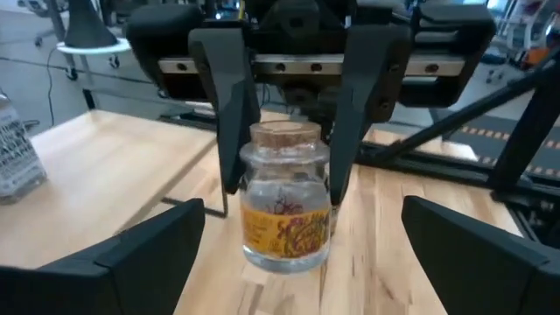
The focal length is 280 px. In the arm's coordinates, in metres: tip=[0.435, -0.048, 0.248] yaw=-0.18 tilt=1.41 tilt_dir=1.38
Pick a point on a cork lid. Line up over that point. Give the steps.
Cork lid: at (276, 134)
Where the gripper would land: (307, 214)
Gap right in the picture ≈ -0.013 m
Gap up in the picture ≈ 0.011 m
Picture right, in the arm's axes = (cos(yaw), sin(yaw)) = (cos(-0.18), sin(-0.18)) = (0.984, -0.179)
Picture up, in the arm's axes = (-sin(yaw), cos(yaw)) = (0.179, 0.984)
Move = gap right × picture right + gap up × picture up = -0.013 × (0.984, -0.179) + 0.011 × (0.179, 0.984) = (-0.011, 0.013) m
Target = tip + move = (0.435, -0.048) + (-0.011, 0.013) = (0.424, -0.035) m
Length of the move = √((-0.011)² + 0.013²) = 0.017 m
Lined up already (within 0.02 m)? 0.017 < 0.02, so yes
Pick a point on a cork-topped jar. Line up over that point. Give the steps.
Cork-topped jar: at (284, 154)
Where the gripper would land: (307, 214)
Gap right in the picture ≈ -0.010 m
Gap up in the picture ≈ 0.009 m
Picture right, in the arm's axes = (cos(yaw), sin(yaw)) = (cos(-0.18), sin(-0.18)) = (0.984, -0.179)
Picture up, in the arm's axes = (-sin(yaw), cos(yaw)) = (0.179, 0.984)
Move = gap right × picture right + gap up × picture up = -0.010 × (0.984, -0.179) + 0.009 × (0.179, 0.984) = (-0.008, 0.011) m
Target = tip + move = (0.435, -0.048) + (-0.008, 0.011) = (0.427, -0.037) m
Length of the move = √((-0.008)² + 0.011²) = 0.014 m
Lined up already (within 0.02 m)? 0.014 < 0.02, so yes
